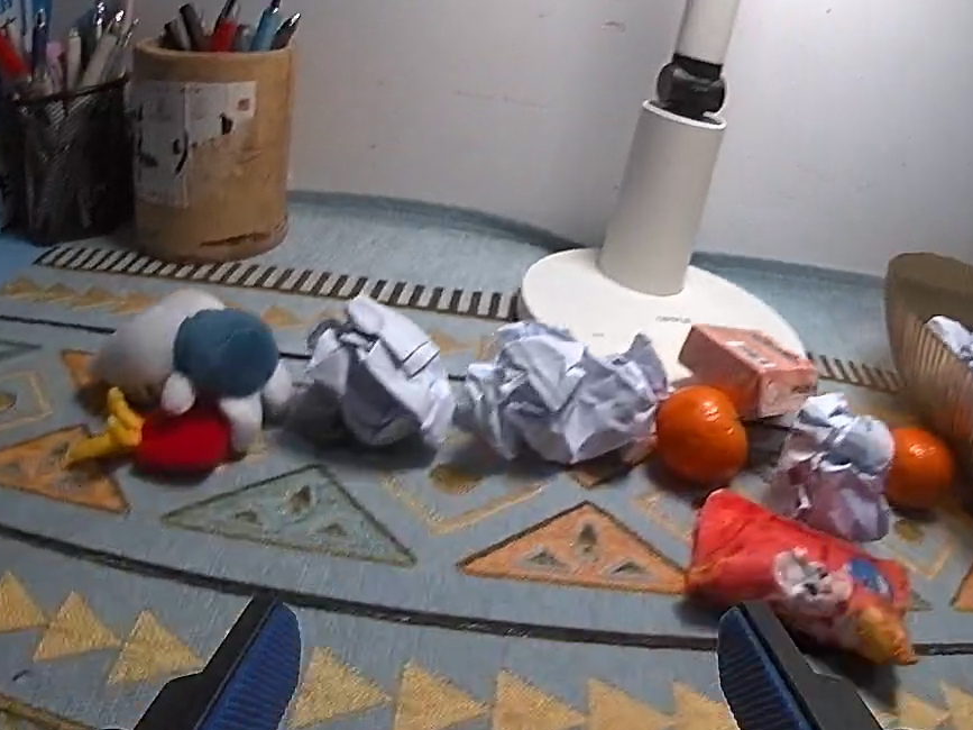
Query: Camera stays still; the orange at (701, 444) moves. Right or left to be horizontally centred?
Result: left
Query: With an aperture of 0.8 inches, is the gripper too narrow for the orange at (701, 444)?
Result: yes
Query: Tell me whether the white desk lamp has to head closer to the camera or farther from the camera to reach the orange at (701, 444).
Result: closer
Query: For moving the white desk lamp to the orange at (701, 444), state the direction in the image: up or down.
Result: down
